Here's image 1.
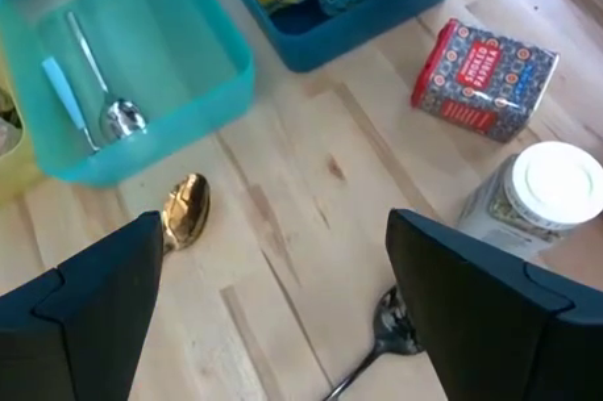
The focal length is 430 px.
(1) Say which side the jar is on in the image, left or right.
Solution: Right.
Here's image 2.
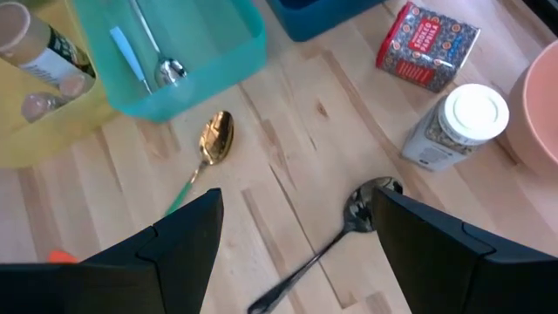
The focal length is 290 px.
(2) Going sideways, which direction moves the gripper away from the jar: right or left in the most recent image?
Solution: Left.
